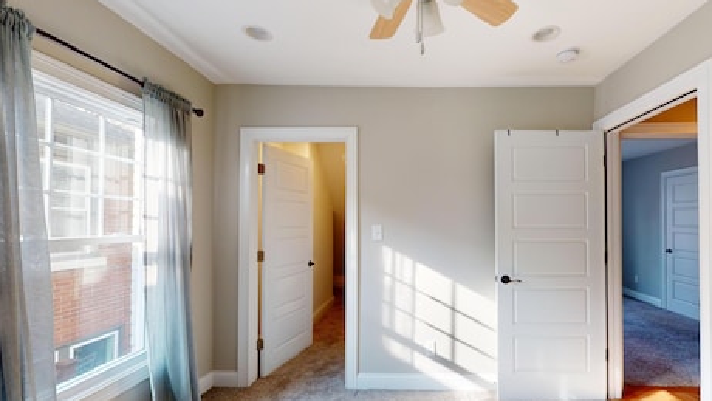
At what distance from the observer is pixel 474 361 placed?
8.15 ft

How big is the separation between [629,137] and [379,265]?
2287mm

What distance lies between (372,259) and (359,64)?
4.75ft

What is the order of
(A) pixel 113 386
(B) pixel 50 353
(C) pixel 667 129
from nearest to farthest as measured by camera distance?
(B) pixel 50 353
(A) pixel 113 386
(C) pixel 667 129

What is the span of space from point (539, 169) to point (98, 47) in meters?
2.69

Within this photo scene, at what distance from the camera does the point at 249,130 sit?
292 centimetres

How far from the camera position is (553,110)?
2515 mm

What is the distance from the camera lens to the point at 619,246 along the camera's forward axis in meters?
2.22

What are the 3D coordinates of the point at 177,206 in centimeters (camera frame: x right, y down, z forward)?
(-107, 5, 231)

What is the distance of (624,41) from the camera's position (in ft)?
6.16

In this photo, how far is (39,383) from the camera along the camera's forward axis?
1520 millimetres

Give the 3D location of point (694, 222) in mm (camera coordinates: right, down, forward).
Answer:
(4649, 295, 3954)

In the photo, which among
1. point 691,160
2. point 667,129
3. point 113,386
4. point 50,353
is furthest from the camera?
point 691,160

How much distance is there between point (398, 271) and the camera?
2.65 metres

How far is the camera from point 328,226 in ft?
17.4

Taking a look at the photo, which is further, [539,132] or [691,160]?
[691,160]

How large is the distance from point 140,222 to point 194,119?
0.87 metres

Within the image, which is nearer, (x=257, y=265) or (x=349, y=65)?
(x=349, y=65)

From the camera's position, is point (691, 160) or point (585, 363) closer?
point (585, 363)

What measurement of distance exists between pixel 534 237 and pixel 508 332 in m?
0.72

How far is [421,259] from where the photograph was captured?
2618mm

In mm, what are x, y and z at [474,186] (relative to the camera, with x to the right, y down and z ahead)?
(964, -105, 2578)

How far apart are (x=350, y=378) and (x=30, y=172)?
2.22 m
